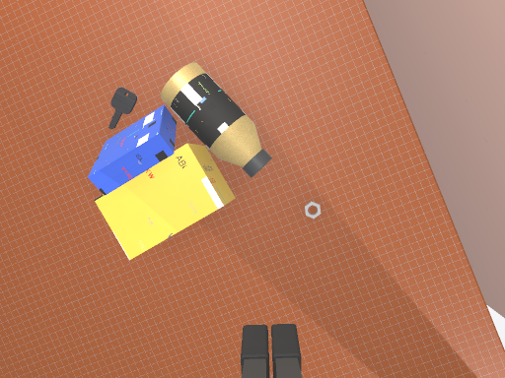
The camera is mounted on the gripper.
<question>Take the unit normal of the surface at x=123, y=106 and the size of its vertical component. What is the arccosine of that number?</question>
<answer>~1°</answer>
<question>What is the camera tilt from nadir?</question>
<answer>~7°</answer>
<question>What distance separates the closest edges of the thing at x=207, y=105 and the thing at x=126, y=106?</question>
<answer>~4.1 centimetres</answer>
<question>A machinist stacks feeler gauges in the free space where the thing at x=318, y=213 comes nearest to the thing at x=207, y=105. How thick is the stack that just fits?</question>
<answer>~6.1 centimetres</answer>
